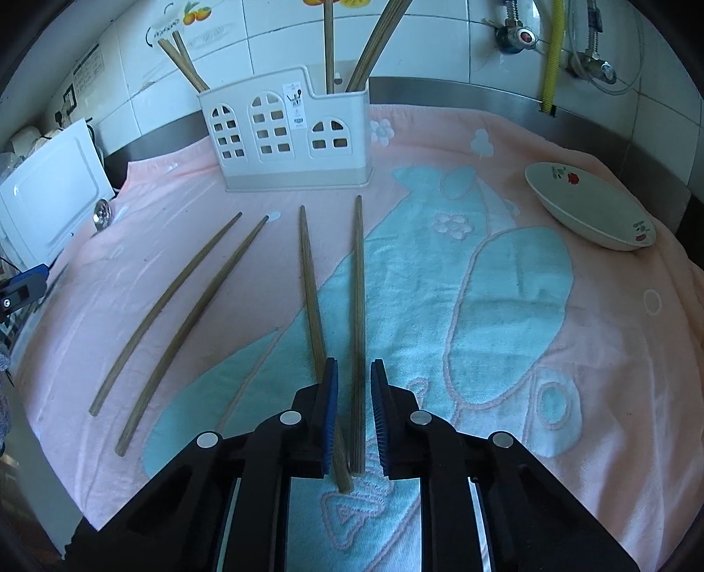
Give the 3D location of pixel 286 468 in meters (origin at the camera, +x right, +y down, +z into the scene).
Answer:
(-0.018, 0.047, 0.063)

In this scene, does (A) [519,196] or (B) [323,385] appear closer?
(B) [323,385]

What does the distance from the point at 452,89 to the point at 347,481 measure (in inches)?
16.63

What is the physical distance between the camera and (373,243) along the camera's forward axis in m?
0.208

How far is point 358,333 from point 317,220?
13.0 cm

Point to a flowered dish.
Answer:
(590, 206)

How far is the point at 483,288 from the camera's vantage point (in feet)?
0.552

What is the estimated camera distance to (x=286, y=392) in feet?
0.442

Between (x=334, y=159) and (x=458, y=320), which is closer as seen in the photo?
(x=458, y=320)

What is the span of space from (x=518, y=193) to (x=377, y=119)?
0.702ft

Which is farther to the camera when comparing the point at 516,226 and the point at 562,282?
the point at 516,226

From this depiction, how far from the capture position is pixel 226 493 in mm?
57

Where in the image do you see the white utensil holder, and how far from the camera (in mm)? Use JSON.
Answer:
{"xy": [286, 131], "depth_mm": 234}

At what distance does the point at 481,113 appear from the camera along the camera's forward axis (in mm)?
274

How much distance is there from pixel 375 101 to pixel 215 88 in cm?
21.3

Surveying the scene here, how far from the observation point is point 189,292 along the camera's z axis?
0.191m

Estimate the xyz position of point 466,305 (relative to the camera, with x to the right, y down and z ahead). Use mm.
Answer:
(72, 4, 160)

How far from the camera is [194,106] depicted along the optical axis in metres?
0.344

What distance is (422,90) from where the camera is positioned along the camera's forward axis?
0.277 metres
